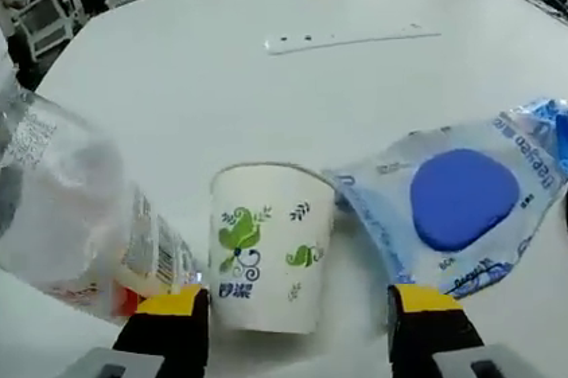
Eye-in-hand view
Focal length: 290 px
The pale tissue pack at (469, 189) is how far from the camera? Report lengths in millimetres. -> I'd estimate 187 millimetres.
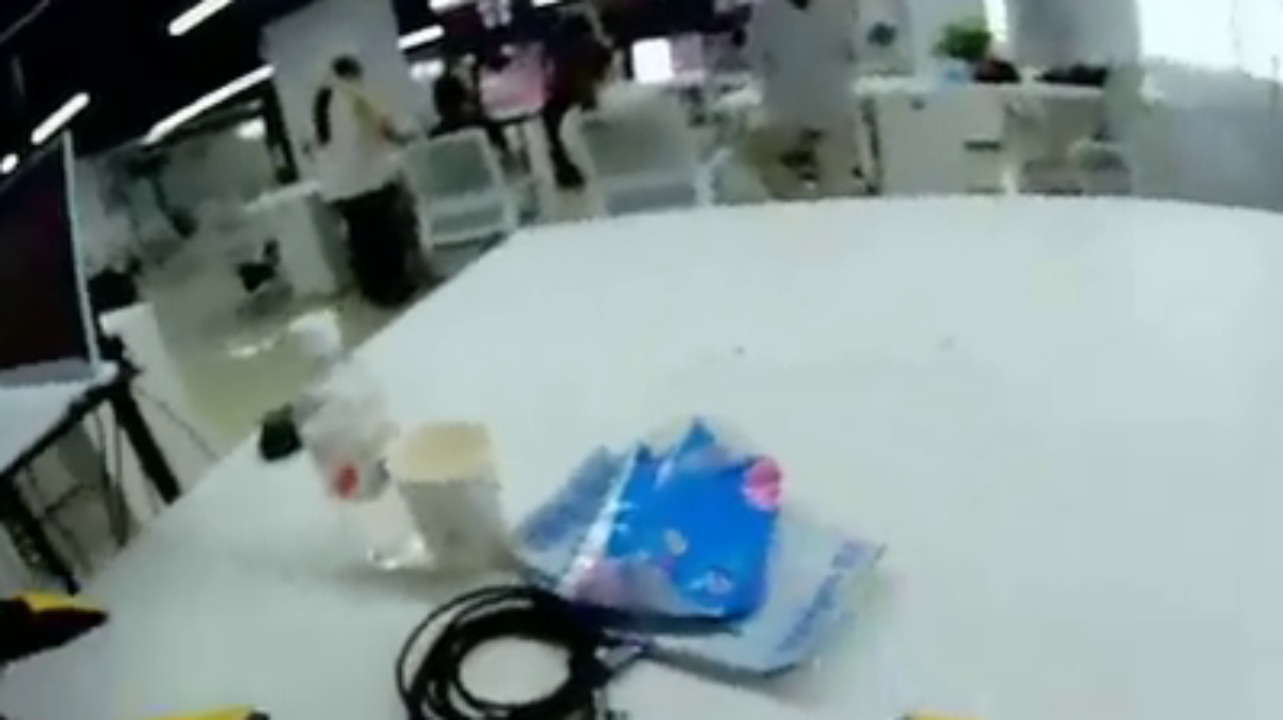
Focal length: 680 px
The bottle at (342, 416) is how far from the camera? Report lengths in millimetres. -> I'd estimate 400 millimetres.
